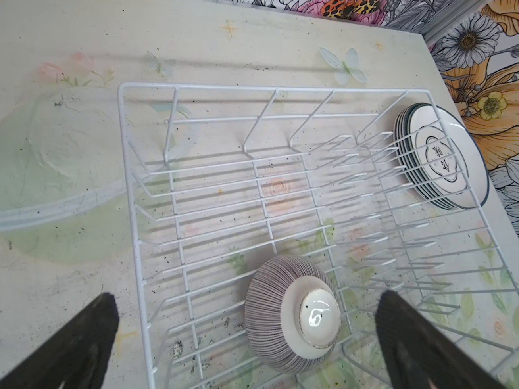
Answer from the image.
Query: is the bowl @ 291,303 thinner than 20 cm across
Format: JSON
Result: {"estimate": true}
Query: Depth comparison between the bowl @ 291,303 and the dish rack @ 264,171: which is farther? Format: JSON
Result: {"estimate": "dish rack"}
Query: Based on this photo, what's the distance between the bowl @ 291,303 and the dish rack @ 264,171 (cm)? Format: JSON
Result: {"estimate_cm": 17}
